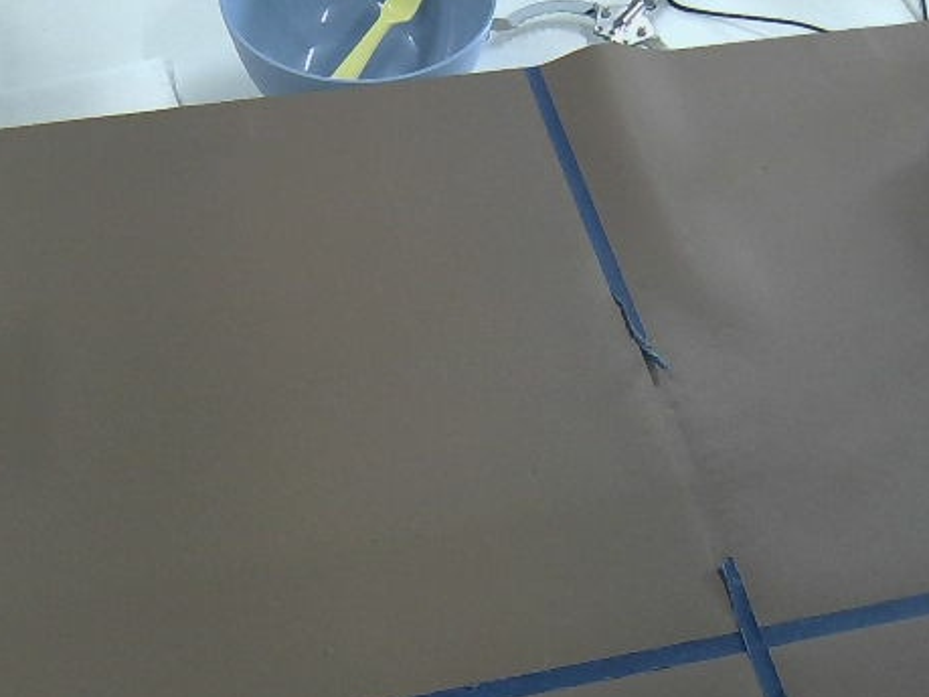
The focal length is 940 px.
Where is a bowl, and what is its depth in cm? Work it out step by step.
Position in the image: (296, 19)
Edge pixels: (229, 29), (488, 29)
Size in the image = 488 - 229 = 259 px
Actual size ≈ 18.3 cm
Distance from the camera = focal length * actual size / size in the image = 940 * 18.3 / 259 = 66.4 cm
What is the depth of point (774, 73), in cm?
62.5
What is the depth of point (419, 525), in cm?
46.0
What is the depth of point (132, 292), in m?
0.523
